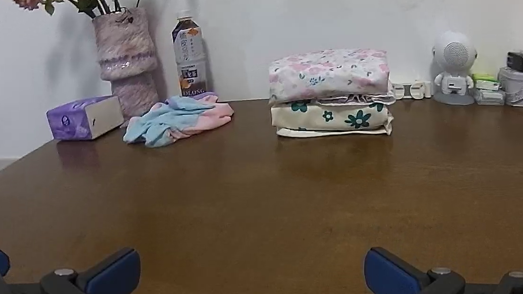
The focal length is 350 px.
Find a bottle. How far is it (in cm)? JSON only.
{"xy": [186, 34], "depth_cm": 69.0}
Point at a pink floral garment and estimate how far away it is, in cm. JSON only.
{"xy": [320, 74], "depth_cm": 45.6}
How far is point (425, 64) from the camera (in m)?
0.635
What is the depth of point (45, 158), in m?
0.599
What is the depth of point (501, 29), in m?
0.547
